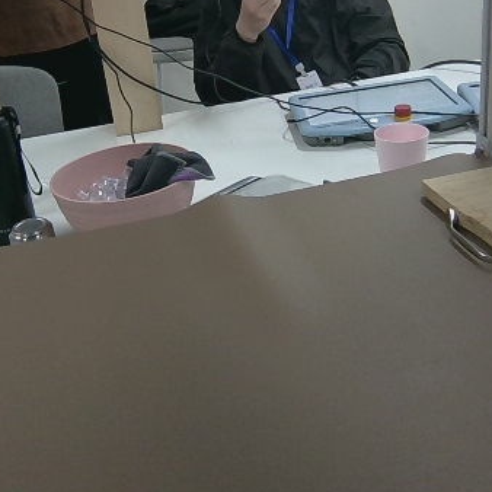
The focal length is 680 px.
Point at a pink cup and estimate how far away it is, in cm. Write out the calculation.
Location: (402, 140)
Edge pixels: (376, 149), (427, 140)
Size in the image = sqrt((427 - 376)**2 + (149 - 140)**2) = 52 px
Actual size ~ 7.1 cm
Distance from the camera = focal length * actual size / size in the image = 680 * 7.1 / 52 = 92.8 cm
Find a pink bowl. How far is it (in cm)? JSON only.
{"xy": [76, 176], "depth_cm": 94.7}
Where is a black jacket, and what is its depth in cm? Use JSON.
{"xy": [344, 38], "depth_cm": 174.2}
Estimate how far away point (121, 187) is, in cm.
91.1
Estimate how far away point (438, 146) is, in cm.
110.3
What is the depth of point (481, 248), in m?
0.614
